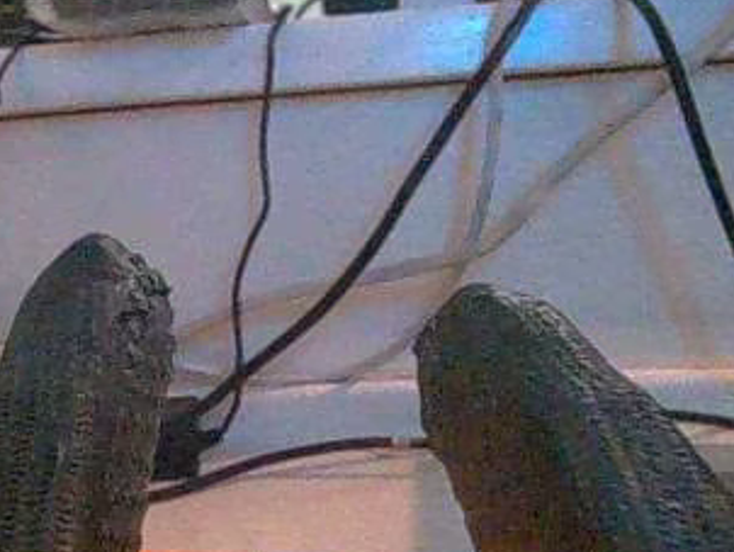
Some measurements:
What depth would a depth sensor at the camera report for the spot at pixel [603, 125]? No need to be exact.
53 centimetres

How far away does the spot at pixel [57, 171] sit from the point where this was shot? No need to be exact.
55 centimetres

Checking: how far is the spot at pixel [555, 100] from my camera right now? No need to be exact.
53 centimetres

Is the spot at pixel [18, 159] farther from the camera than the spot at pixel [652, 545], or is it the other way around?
The spot at pixel [18, 159]

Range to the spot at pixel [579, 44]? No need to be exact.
52 centimetres

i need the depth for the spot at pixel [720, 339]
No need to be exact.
55 centimetres

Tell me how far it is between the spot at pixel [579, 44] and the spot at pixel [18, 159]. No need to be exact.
31 centimetres

